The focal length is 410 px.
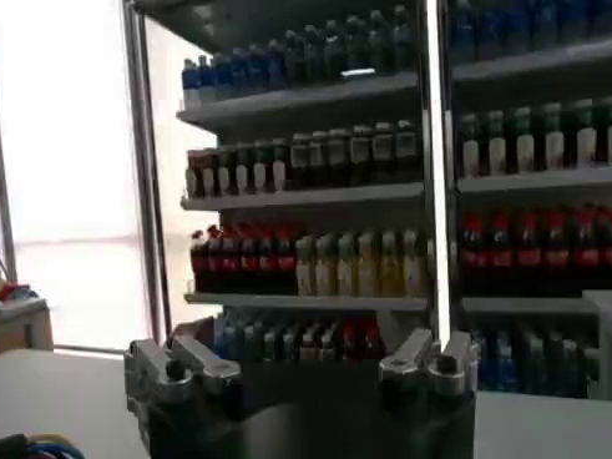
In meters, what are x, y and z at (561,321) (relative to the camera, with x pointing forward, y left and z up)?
(1.317, -0.801, -0.288)

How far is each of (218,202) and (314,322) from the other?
0.58m

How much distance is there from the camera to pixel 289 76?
4.798ft

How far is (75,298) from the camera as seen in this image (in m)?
2.64

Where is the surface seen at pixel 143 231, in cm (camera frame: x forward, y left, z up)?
(235.8, 94.4, -1.1)

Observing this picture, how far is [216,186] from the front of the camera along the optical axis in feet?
5.08

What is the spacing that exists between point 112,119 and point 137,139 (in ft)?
0.85

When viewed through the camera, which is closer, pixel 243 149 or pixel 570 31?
pixel 570 31

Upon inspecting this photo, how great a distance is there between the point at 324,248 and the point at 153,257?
1.35 meters

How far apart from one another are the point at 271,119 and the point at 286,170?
11.26 inches

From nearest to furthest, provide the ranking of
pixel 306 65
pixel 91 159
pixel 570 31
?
pixel 570 31, pixel 306 65, pixel 91 159

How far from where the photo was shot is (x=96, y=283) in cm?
257.5

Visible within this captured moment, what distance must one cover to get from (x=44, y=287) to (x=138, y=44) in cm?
172.7

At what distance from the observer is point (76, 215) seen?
2.57m

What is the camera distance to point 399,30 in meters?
1.34

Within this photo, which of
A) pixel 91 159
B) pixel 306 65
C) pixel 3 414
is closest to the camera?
pixel 3 414

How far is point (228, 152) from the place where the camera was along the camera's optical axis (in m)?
1.54

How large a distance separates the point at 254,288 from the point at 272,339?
193 mm

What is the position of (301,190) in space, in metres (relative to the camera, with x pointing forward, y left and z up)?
(1.461, 0.019, 0.138)

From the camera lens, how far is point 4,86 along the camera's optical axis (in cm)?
266.2

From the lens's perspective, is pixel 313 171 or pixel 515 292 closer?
pixel 515 292

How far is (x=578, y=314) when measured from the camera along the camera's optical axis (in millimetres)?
1316

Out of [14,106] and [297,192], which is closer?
[297,192]
